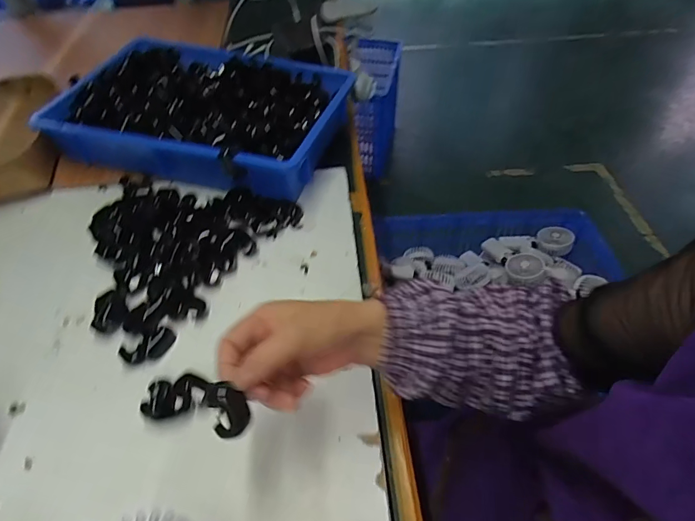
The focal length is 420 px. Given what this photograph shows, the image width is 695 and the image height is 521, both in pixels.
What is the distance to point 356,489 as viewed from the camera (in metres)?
0.374

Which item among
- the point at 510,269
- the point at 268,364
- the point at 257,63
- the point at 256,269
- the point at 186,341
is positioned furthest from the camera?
the point at 510,269

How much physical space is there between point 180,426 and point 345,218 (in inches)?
13.08

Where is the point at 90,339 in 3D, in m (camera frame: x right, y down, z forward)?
(-0.293, 0.090, 0.478)

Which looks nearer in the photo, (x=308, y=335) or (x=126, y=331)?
(x=308, y=335)

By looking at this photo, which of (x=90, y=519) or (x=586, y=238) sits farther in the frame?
(x=586, y=238)

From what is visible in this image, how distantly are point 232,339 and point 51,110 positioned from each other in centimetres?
57.9

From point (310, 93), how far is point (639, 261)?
5.350ft

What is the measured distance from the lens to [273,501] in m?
0.366

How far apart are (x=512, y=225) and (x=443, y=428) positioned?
783 mm

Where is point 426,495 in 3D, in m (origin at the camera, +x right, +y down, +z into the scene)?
(0.097, 0.289, 0.514)

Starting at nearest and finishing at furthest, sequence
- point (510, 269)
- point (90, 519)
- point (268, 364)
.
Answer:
point (268, 364)
point (90, 519)
point (510, 269)

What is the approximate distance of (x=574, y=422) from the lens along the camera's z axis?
0.318 meters

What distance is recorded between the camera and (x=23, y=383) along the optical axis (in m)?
0.456

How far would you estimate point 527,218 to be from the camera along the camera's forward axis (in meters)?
1.164

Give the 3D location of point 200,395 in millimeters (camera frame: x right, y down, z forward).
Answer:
(-151, 139, 431)

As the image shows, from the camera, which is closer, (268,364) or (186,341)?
(268,364)

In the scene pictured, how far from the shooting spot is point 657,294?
286 mm

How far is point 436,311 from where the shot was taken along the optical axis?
35.0 cm

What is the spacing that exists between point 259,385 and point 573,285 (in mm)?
959

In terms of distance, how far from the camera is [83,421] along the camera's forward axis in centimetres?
42.2

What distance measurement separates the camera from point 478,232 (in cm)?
119.8

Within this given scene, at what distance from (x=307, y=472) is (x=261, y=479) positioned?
4.2 cm
